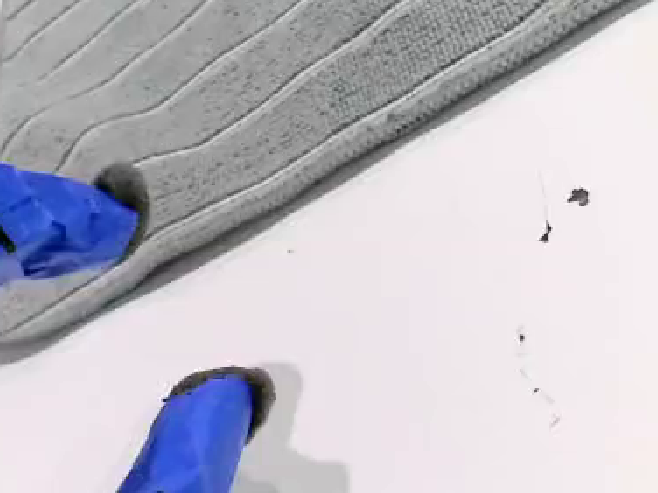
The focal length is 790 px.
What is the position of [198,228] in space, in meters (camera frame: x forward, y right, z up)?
(0.169, -0.028, 0.004)

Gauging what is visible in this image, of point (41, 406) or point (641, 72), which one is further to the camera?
point (41, 406)

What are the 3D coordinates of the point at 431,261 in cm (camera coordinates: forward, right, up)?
(13.9, 1.8, -0.3)

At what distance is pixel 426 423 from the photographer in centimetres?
12.7

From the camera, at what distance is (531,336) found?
0.123 metres

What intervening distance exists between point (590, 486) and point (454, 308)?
0.118 feet

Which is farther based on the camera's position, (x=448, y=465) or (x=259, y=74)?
(x=259, y=74)

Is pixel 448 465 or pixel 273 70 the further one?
pixel 273 70

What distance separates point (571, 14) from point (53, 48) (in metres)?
0.154

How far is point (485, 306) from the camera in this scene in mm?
129

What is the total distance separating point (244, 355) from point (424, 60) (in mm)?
67

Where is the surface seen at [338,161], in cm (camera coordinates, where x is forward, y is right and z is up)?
(15.7, 0.2, 1.7)

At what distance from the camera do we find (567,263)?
0.410ft

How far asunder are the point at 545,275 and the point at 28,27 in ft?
0.619

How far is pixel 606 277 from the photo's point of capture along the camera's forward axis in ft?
0.396

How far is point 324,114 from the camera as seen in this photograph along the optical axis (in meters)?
0.163

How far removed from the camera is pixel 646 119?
12.8 centimetres

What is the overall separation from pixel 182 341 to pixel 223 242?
2.3cm

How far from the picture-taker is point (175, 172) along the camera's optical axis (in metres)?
0.180

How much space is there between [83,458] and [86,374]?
19mm

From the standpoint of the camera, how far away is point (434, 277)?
0.137 metres
